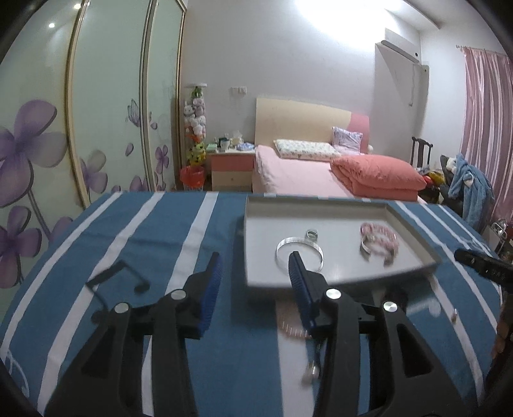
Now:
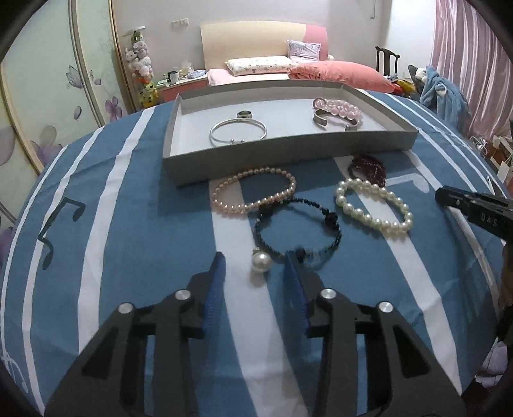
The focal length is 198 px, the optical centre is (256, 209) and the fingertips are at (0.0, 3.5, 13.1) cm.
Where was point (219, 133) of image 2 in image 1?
[283, 254]
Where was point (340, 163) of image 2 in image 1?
[375, 296]
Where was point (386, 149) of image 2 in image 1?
[413, 278]
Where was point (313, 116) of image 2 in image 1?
[360, 244]
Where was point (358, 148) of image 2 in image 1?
[391, 281]
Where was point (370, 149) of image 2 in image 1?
[400, 280]
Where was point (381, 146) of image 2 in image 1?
[410, 277]
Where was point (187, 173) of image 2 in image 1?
[262, 295]
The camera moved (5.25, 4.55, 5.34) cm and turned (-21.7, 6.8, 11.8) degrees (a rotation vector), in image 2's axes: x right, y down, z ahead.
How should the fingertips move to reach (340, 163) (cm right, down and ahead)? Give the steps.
Match in image 1: (375, 296)
Lens distortion: too large to triangulate
Depth by eye: about 19.2 cm
Right of the camera: about 8.9 cm
Down from the camera: about -4.9 cm
Offset = (right, down, depth) - fingertips = (8.9, -4.9, 19.2) - (0.0, 3.5, 13.1) = (8.9, -8.4, 6.1) cm
Between the fingers? no
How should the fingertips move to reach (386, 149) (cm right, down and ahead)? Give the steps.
Match in image 1: (413, 278)
Lens distortion: too large to triangulate
Depth by eye: about 20.5 cm
Right of the camera: about 16.8 cm
Down from the camera: about -7.7 cm
Offset = (right, down, depth) - fingertips = (16.8, -7.7, 20.5) - (0.0, 3.5, 13.1) = (16.8, -11.2, 7.4) cm
Between the fingers? no
